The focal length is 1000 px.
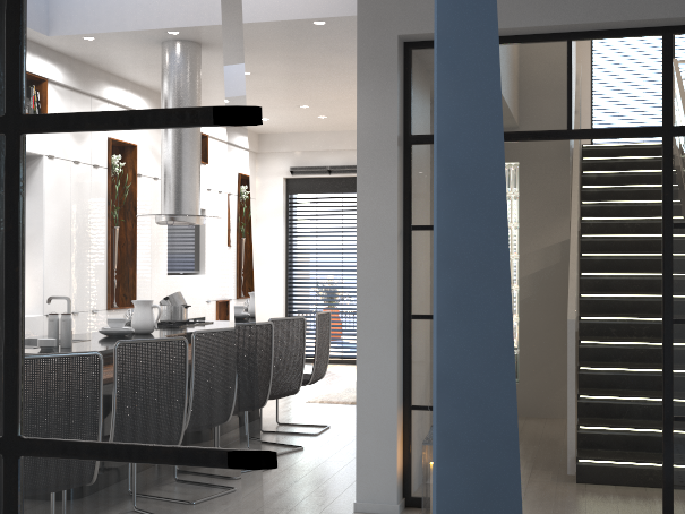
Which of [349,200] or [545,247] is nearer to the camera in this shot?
[545,247]

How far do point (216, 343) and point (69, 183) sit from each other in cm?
35

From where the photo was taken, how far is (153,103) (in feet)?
5.01

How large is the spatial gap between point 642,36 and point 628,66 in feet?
0.57

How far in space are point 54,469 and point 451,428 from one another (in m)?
0.62

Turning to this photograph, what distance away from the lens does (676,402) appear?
5.50 meters

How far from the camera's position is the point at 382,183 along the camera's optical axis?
570 centimetres

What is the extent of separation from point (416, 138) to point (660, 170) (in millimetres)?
5052

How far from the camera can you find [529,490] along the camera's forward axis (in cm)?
632

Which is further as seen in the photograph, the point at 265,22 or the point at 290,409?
the point at 290,409

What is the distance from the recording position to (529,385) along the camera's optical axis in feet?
31.0

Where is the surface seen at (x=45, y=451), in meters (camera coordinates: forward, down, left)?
(1.56, 0.31, 0.47)

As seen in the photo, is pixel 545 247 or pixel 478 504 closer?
pixel 478 504

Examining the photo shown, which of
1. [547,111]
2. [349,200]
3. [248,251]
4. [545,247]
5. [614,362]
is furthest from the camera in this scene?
[349,200]

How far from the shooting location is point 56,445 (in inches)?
61.2

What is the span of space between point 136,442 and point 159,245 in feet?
1.00

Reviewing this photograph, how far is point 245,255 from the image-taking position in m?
1.50

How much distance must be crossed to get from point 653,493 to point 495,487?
5.19m

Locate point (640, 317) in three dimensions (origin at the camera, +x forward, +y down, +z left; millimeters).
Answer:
(7869, 468, -2297)

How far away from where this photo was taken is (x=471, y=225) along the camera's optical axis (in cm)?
153

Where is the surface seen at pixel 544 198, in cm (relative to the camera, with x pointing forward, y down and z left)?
(945, -54, -187)

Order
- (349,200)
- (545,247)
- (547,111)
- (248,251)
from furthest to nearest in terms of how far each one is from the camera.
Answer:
1. (349,200)
2. (545,247)
3. (547,111)
4. (248,251)

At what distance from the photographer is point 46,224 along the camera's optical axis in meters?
1.57
